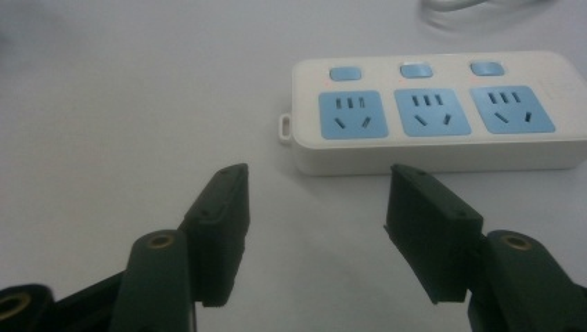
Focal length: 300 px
Q: Find the depth of the spot at 249,43. In cm, please.
A: Approx. 24.5 cm.
Q: How far off is the spot at 471,62 from whoever took this picture? In cm, please.
A: Approx. 18.0 cm.
Q: How far off is the spot at 89,195 from whoever took this picture? In cm, please.
A: Approx. 17.4 cm.
Q: Which one is deeper in the image, the spot at 371,285 or the spot at 170,256?
A: The spot at 371,285.
Q: Is the spot at 342,132 or is the spot at 425,180 the farther one from the camera?
A: The spot at 342,132.
